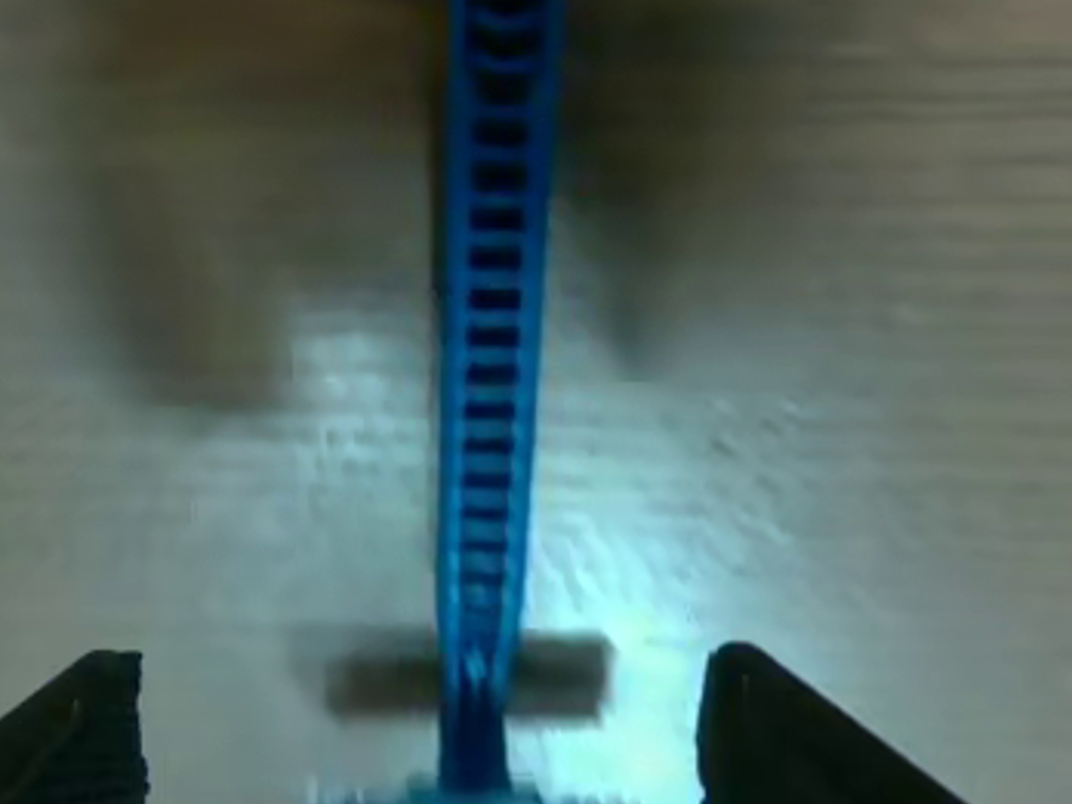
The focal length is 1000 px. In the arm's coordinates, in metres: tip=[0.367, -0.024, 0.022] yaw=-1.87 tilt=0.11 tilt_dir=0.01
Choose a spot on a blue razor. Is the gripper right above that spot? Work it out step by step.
Blue razor: pixel (503, 318)
Going straight down, the gripper lands at: (397, 534)
Gap right in the image ≈ 0.012 m
Gap up in the image ≈ 0.030 m
Image right, in the arm's axes = (cos(yaw), sin(yaw)) = (cos(-1.87), sin(-1.87)) = (-0.295, -0.956)
Image up, in the arm's axes = (-sin(yaw), cos(yaw)) = (0.956, -0.295)
Move = gap right * image right + gap up * image up = 0.012 * (-0.295, -0.956) + 0.030 * (0.956, -0.295) = (0.025, -0.020) m
Goal = tip + move = (0.367, -0.024) + (0.025, -0.020) = (0.392, -0.044) m
Length of the move = sqrt(0.025^2 + (-0.020)^2) = 0.032 m
Lined up (within 0.02 m)? 0.032 >= 0.02, so no
